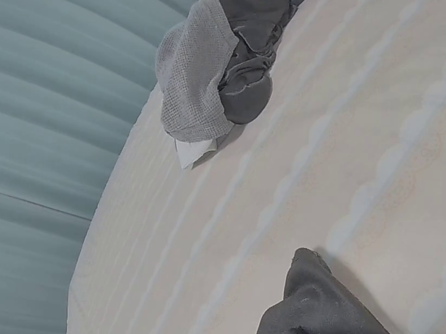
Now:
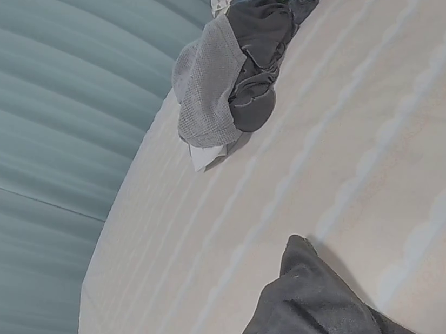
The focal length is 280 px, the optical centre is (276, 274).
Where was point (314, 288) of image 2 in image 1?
[328, 316]
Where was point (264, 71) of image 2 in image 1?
[259, 56]
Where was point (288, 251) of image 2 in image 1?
[295, 267]
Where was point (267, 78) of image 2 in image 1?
[263, 63]
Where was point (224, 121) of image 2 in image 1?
[213, 112]
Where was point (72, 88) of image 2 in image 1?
[55, 82]
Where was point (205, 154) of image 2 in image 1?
[192, 149]
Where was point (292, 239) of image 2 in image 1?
[300, 253]
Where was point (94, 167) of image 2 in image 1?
[79, 164]
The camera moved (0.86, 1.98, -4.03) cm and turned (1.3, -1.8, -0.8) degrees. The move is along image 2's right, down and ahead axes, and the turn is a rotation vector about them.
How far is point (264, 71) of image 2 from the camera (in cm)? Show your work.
In image 1: (259, 56)
Lens distortion: too large to triangulate
Depth by eye: about 34.6 cm
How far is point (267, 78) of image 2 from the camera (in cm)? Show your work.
In image 1: (263, 63)
Lens distortion: too large to triangulate
Depth by eye: about 33.8 cm
